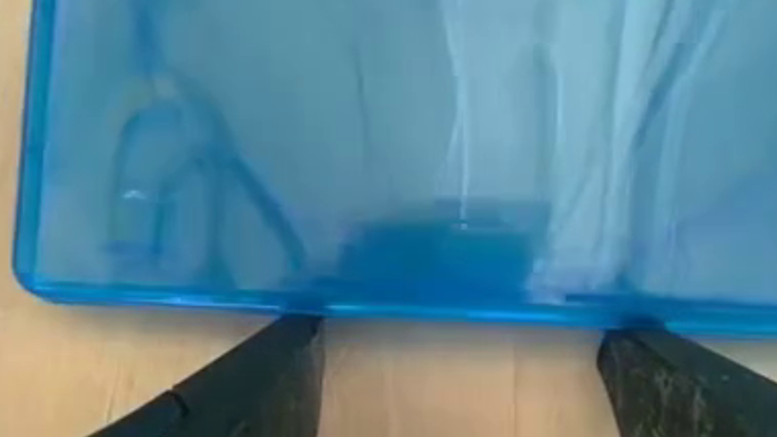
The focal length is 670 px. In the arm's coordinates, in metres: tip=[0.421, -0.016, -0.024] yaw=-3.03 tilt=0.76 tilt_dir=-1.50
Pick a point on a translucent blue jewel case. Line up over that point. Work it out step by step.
Translucent blue jewel case: pixel (546, 85)
Spot straight below the gripper: (459, 373)
Gap right in the picture: about 0.015 m
Gap up in the picture: about 0.048 m
Picture right, in the arm's axes = (cos(yaw), sin(yaw)) = (cos(-3.03), sin(-3.03)) = (-0.994, -0.111)
Picture up, in the arm's axes = (-sin(yaw), cos(yaw)) = (0.111, -0.994)
Move = gap right * picture right + gap up * picture up = 0.015 * (-0.994, -0.111) + 0.048 * (0.111, -0.994) = (-0.010, -0.049) m
Goal = tip + move = (0.421, -0.016) + (-0.010, -0.049) = (0.411, -0.065) m
Distance to move = sqrt((-0.010)^2 + (-0.049)^2) = 0.050 m
Lined up already (within 0.02 m)? 0.050 >= 0.02, so no
